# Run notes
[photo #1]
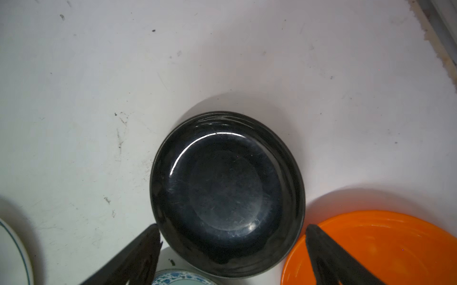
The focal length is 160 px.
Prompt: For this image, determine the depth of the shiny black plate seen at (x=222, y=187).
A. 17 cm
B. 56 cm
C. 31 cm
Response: A

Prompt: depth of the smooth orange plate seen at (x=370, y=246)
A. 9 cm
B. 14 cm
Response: B

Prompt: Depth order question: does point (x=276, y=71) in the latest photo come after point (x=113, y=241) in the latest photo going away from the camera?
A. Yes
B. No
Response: B

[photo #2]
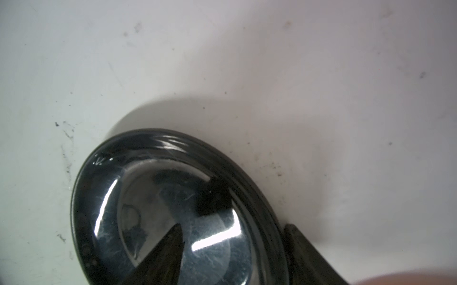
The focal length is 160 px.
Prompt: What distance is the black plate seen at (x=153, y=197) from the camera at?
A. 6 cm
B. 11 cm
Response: B

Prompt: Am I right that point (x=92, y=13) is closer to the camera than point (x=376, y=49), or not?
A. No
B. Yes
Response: A

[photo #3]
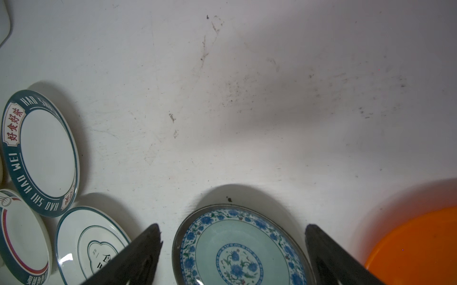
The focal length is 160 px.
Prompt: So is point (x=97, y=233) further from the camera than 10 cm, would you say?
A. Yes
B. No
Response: A

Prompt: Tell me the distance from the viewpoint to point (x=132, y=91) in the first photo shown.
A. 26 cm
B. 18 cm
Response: B

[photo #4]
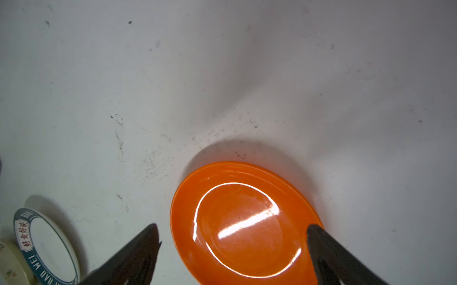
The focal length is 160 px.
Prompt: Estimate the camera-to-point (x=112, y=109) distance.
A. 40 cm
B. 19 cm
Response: B

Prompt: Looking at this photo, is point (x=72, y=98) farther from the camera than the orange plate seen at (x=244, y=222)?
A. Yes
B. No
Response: A

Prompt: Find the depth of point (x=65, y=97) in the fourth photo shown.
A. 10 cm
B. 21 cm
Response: B

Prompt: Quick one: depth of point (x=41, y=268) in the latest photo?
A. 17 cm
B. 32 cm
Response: B

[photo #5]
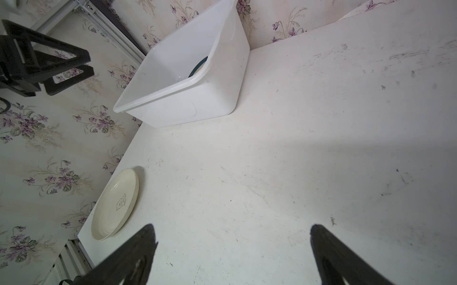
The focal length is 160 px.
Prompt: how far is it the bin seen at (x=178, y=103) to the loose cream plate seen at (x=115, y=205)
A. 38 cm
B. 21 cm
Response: A

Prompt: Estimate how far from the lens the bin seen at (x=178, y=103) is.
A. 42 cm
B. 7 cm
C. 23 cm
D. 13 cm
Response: A

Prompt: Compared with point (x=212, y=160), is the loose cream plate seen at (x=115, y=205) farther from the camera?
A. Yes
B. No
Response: A

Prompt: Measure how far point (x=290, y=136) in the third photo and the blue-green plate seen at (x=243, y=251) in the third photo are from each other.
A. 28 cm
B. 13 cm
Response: B

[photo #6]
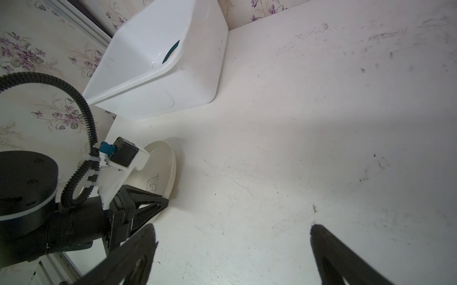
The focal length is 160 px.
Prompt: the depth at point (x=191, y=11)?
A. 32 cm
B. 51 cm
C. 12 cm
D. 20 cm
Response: A

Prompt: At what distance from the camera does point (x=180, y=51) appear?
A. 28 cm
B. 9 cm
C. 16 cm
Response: A

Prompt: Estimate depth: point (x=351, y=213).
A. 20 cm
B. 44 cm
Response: A

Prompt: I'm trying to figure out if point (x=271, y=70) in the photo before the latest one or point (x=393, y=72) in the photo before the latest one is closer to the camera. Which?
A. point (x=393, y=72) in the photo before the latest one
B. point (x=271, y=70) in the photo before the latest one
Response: A

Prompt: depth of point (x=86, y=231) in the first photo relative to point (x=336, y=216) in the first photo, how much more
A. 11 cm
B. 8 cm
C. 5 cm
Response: B

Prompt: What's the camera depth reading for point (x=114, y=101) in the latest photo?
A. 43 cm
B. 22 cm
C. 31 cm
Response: A

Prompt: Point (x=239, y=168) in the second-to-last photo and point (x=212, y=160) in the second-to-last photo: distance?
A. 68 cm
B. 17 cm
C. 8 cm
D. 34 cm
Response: C

